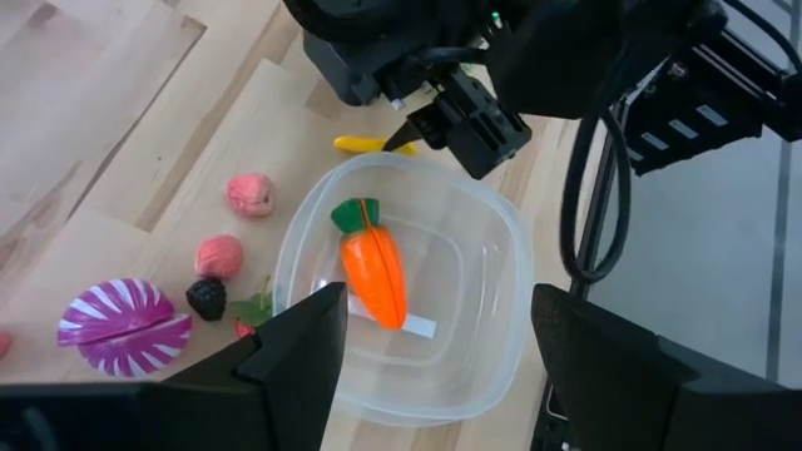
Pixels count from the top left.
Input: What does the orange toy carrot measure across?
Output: 4 centimeters
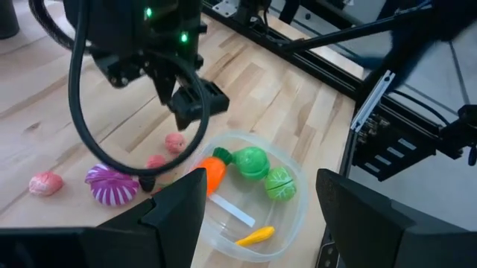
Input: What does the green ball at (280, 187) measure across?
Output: 4 centimeters
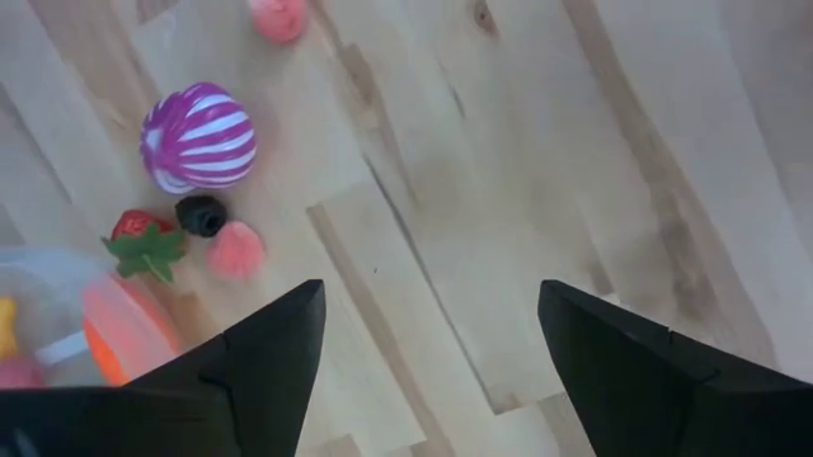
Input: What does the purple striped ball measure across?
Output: 5 centimeters
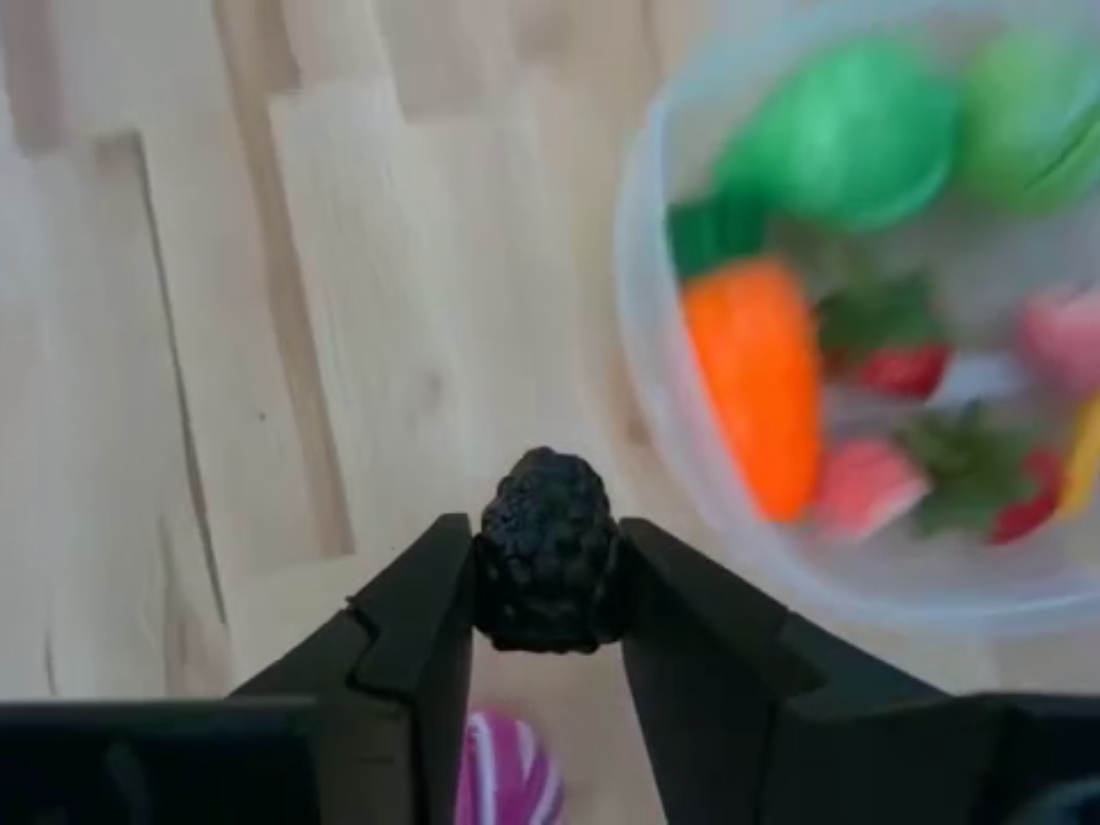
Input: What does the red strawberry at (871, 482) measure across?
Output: 3 centimeters
